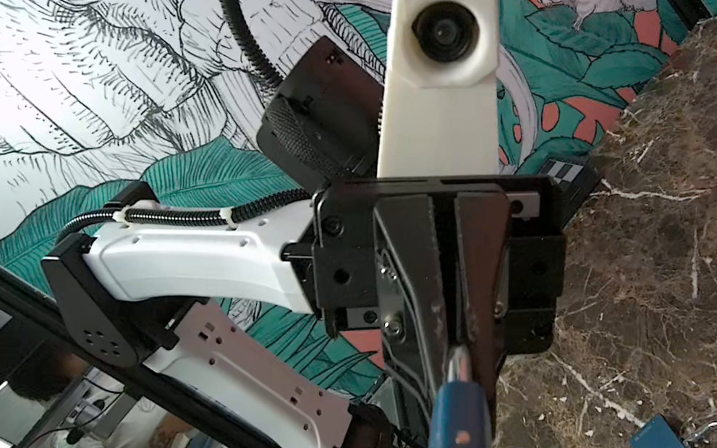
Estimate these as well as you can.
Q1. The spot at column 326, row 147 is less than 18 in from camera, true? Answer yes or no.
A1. Yes

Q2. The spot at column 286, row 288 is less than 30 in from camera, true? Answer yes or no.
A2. Yes

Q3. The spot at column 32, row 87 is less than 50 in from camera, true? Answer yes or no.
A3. Yes

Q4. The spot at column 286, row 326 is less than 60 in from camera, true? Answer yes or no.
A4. Yes

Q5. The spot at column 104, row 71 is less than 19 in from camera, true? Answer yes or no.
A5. No

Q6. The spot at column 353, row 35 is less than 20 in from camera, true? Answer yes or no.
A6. No

